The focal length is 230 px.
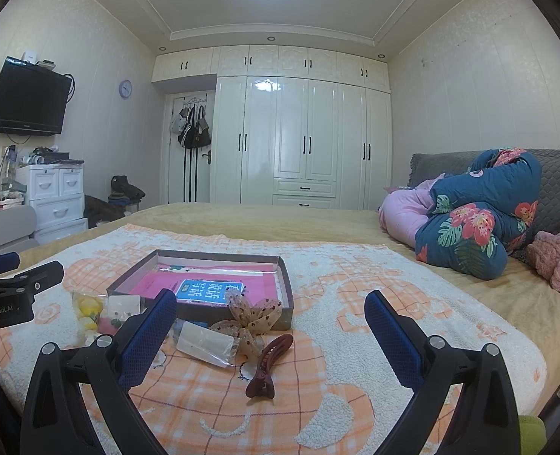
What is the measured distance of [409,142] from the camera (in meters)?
2.31

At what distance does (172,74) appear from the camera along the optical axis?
2.44m

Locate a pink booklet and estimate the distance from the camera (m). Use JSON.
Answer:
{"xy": [197, 288], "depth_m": 0.411}

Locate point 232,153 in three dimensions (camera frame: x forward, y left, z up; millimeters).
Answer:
(2744, 591, 916)

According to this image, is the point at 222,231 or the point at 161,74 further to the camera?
the point at 161,74

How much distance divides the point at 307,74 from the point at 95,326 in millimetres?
3208

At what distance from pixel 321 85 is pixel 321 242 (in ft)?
8.62

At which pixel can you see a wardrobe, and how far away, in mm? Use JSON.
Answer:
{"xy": [303, 146], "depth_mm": 2746}

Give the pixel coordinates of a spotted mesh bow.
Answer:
[254, 316]

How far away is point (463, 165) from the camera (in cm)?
127.6

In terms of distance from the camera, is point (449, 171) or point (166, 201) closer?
point (449, 171)

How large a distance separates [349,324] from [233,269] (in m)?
0.29

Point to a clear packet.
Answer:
[205,343]

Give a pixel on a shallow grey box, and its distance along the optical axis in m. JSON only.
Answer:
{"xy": [286, 282], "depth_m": 0.410}

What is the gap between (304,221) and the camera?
123.5cm

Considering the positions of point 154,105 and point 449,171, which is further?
point 154,105

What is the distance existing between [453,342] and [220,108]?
10.107 ft

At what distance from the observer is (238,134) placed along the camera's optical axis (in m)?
2.70

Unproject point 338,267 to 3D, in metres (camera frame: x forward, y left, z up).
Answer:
(0.557, -0.146, -0.098)

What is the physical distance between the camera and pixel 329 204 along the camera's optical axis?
2.88 m

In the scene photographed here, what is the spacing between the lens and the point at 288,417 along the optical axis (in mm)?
160

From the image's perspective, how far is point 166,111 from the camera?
119.55 inches
